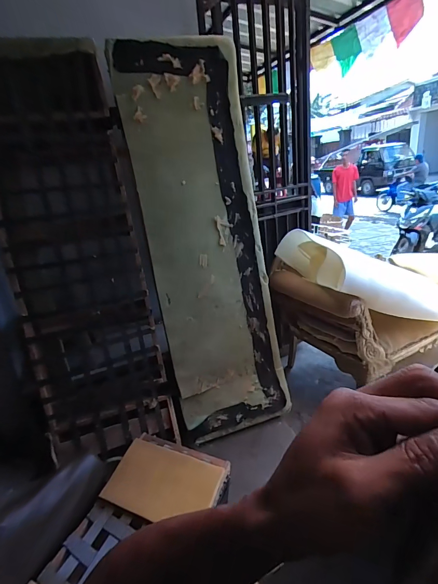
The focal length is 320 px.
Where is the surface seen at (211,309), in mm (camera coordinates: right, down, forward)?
(-34, 87, 1565)

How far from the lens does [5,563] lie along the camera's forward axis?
980 millimetres

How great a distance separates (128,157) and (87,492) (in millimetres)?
1393

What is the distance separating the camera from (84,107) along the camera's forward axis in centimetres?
131.4

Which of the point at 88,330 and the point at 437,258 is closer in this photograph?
the point at 88,330

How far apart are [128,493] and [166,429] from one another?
1.064ft

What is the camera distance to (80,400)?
1.439 metres

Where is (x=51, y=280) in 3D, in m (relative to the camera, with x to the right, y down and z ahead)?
(-0.745, -0.050, 1.428)

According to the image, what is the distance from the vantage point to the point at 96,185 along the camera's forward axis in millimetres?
1418

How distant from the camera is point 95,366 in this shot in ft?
4.810

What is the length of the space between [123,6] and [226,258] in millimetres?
1125

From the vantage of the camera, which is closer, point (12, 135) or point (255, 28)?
point (12, 135)

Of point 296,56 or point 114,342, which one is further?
point 296,56

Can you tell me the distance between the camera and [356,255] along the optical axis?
1.938 m

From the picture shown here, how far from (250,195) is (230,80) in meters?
0.508

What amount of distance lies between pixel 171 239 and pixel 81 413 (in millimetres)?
878

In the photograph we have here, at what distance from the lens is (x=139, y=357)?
1.512 meters

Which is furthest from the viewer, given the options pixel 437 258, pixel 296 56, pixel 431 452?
pixel 437 258

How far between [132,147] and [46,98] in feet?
1.180

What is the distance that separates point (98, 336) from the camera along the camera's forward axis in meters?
1.457

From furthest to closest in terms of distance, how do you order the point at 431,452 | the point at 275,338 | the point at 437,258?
1. the point at 437,258
2. the point at 275,338
3. the point at 431,452

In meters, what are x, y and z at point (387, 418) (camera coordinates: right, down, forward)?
(0.090, 0.067, 0.171)

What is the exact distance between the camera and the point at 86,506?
119.6cm
